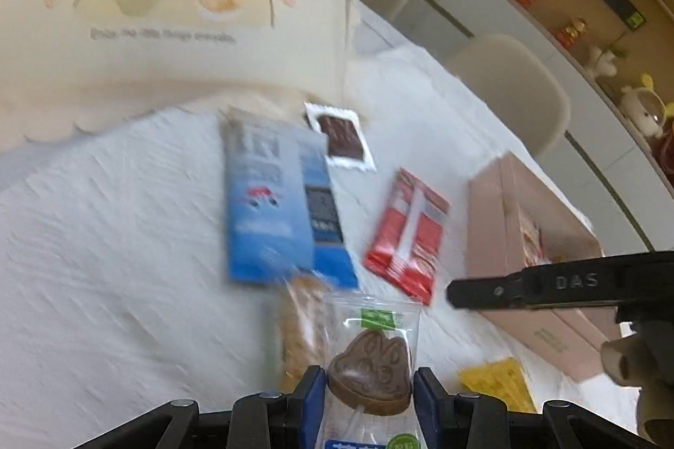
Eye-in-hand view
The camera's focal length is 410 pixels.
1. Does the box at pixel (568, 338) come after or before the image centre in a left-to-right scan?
after
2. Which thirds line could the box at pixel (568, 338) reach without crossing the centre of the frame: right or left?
right
